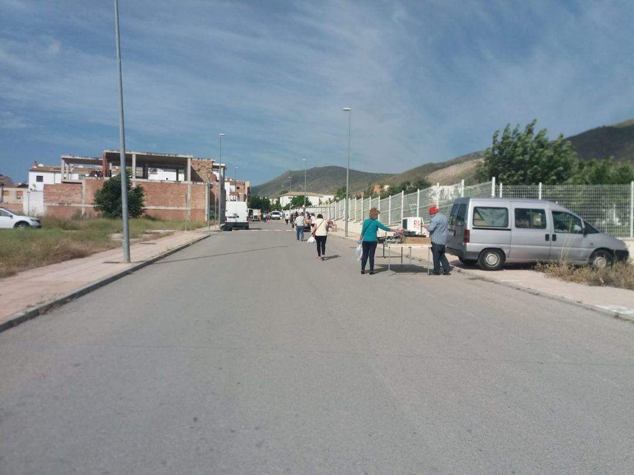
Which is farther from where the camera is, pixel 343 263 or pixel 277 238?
pixel 277 238

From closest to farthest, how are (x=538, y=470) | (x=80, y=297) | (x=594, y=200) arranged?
(x=538, y=470) < (x=80, y=297) < (x=594, y=200)

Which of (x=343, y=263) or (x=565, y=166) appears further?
(x=565, y=166)

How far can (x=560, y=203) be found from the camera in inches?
765

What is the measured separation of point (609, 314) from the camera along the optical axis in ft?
27.7

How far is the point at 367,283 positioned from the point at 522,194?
428 inches

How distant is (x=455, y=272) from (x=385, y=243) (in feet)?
7.37

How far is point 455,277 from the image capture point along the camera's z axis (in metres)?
13.4

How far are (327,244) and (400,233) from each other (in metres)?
12.4

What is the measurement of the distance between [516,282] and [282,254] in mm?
9906

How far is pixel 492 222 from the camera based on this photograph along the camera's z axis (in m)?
13.8

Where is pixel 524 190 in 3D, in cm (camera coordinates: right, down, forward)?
(814, -185, 1966)

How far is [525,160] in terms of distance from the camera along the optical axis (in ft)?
92.0

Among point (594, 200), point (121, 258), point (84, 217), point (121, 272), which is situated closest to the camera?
point (121, 272)

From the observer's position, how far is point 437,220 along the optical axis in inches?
516

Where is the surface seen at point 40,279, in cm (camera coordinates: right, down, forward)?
(-615, 93, 1113)

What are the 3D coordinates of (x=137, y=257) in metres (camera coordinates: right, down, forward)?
(-5.95, 0.65, 16.64)

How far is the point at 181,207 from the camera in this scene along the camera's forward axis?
6156 centimetres

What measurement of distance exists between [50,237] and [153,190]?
43.7 metres

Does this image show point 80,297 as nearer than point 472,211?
Yes

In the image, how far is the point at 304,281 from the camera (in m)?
11.9

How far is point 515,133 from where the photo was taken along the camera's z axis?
29.0 metres

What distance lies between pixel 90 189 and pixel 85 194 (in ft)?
2.88
